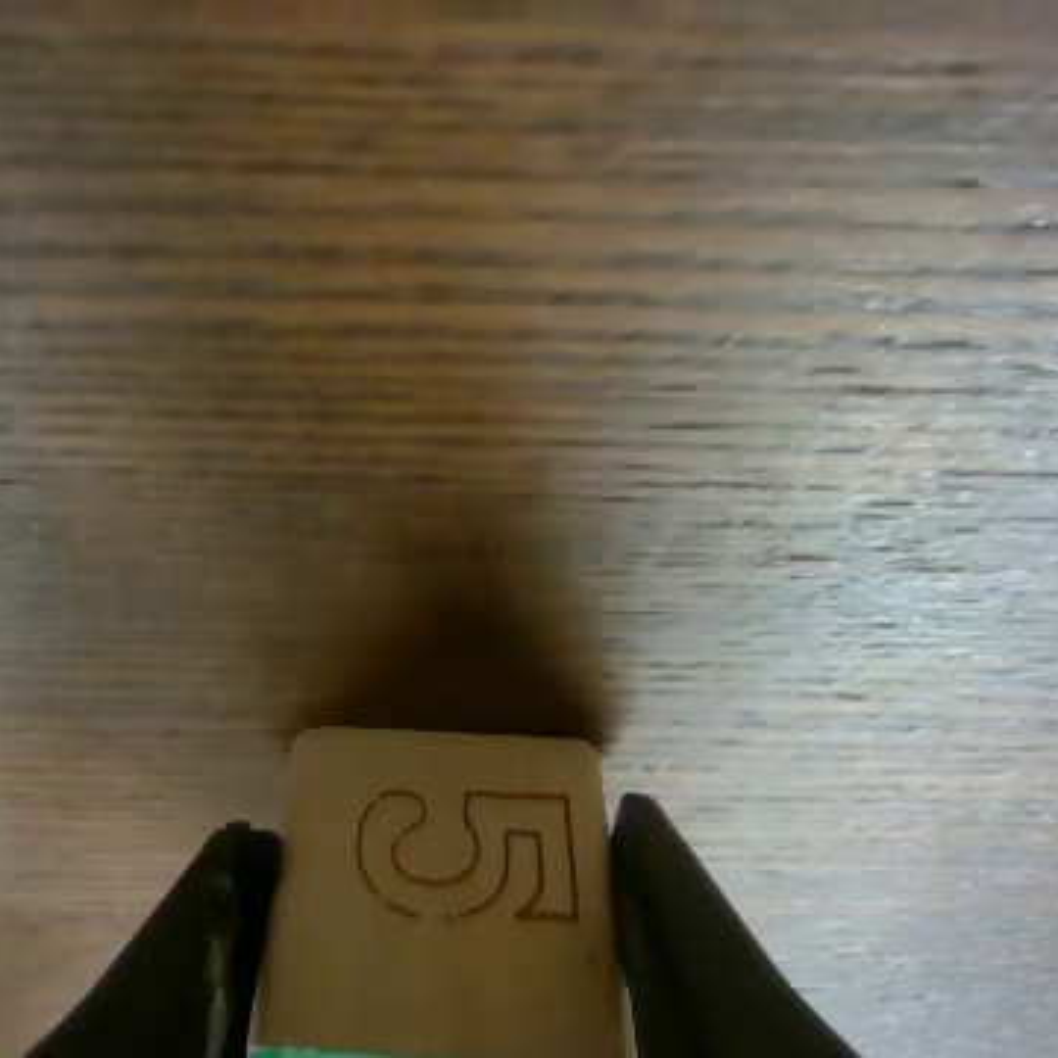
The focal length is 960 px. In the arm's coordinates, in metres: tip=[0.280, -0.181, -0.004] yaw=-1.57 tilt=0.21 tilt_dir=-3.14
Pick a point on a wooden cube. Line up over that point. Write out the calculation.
Wooden cube: pixel (445, 950)
Spot straight below the gripper: (410, 790)
Offset right in the image ~ 0.003 m
Offset up in the image ~ 0.011 m, ignoring height (the point only appears below the landing spot because of the viewpoint)
Image right, in the arm's axes = (cos(yaw), sin(yaw)) = (cos(-1.57), sin(-1.57)) = (0.001, -1.000)
Image up, in the arm's axes = (-sin(yaw), cos(yaw)) = (1.000, 0.001)
Move = offset right * image right + offset up * image up = 0.003 * (0.001, -1.000) + 0.011 * (1.000, 0.001) = (0.011, -0.003) m
New position = tip + move = (0.280, -0.181) + (0.011, -0.003) = (0.291, -0.184) m
Length of the move = sqrt(0.011**2 + (-0.003)**2) = 0.011 m
Lined up before moving (within 0.02 m)? 0.011 < 0.02, so yes
